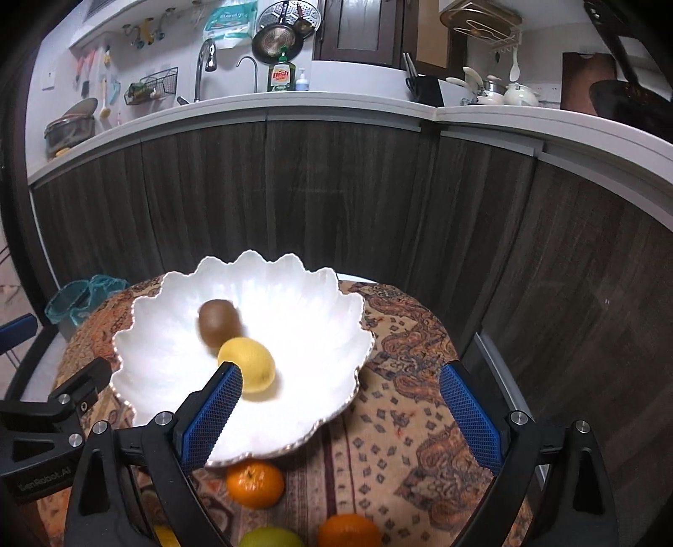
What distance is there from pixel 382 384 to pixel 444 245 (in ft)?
1.363

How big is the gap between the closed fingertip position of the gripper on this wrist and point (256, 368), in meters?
0.131

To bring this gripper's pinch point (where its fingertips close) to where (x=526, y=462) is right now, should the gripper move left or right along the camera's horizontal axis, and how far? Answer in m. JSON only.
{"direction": "right", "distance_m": 0.048}

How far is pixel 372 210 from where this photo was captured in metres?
0.692

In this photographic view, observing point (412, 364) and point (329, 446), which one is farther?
point (412, 364)

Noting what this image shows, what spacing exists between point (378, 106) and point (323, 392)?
2.025 feet

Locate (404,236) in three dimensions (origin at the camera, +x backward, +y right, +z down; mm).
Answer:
(-745, 192, -158)

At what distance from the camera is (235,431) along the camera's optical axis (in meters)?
0.203

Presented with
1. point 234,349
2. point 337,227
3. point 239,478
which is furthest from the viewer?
point 337,227

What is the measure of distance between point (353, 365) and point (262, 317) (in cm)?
15.7

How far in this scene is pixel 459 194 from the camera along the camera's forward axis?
48.6 cm

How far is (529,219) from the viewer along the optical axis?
0.295m

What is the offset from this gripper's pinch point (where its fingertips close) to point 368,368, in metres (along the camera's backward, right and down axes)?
(-0.161, 0.032, 0.055)

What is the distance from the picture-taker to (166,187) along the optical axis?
59.1 centimetres

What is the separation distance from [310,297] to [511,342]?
1.045ft

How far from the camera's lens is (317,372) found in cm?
26.8

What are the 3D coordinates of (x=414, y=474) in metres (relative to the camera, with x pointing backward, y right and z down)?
(-0.183, 0.067, 0.167)

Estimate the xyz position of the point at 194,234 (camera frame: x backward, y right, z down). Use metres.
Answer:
(-0.690, -0.444, -0.167)

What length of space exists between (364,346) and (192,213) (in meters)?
0.673

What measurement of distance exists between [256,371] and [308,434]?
8.7cm

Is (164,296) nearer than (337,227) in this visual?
Yes

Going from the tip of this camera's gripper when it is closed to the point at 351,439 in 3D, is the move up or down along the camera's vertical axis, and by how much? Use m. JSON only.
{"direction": "down", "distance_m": 0.105}

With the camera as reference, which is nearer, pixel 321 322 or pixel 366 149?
pixel 321 322

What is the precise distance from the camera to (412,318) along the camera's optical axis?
1.186 ft

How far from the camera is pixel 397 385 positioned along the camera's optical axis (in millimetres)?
271

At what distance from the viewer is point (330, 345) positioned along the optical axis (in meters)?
0.285

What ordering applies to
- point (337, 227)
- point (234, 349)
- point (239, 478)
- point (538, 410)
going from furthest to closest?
point (337, 227) → point (538, 410) → point (234, 349) → point (239, 478)
